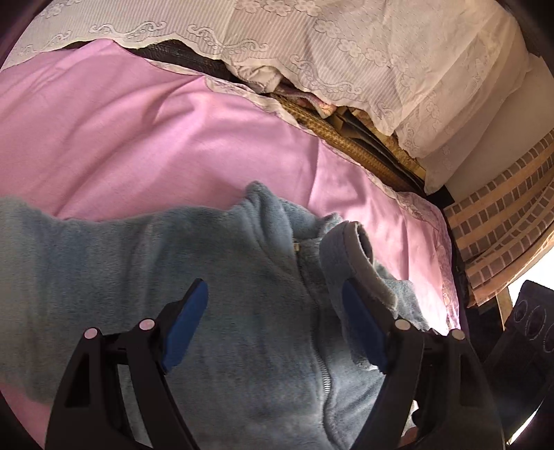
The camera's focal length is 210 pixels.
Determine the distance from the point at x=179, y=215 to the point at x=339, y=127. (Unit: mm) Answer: About 478mm.
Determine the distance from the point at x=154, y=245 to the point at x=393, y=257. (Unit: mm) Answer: About 372mm.
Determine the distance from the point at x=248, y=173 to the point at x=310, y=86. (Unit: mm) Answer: About 282mm.
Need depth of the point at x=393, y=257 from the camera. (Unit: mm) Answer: About 346mm.
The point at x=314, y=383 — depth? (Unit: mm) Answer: About 138mm.
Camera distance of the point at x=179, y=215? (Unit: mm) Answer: About 154mm.
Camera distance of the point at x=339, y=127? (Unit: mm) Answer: About 486mm.
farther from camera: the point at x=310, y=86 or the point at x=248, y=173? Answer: The point at x=310, y=86.
